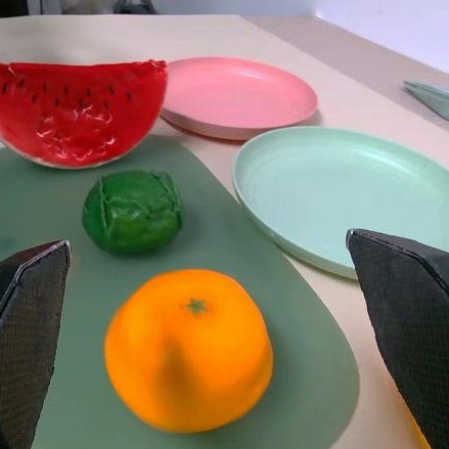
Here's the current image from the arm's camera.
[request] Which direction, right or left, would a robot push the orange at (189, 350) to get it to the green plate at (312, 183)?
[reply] right
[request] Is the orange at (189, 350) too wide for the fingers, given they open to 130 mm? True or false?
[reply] false
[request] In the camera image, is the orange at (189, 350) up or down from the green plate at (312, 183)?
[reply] down
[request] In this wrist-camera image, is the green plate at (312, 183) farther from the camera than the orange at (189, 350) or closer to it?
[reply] farther
